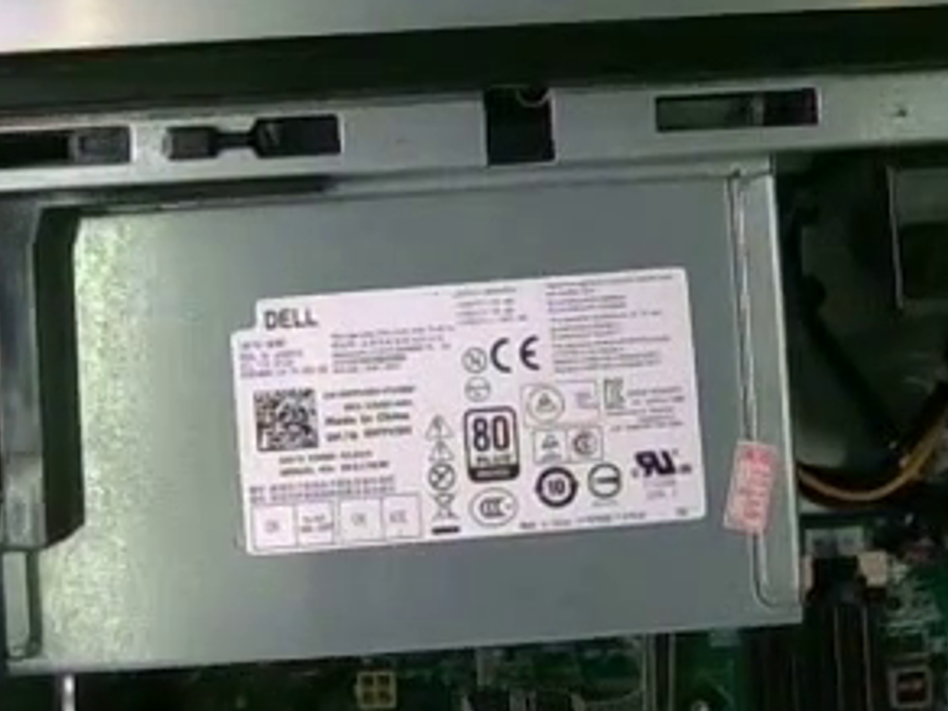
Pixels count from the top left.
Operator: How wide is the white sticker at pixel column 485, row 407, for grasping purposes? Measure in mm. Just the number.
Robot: 42
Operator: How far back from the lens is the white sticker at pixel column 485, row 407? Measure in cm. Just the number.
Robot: 21.6
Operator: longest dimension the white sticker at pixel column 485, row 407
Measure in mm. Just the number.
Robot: 77
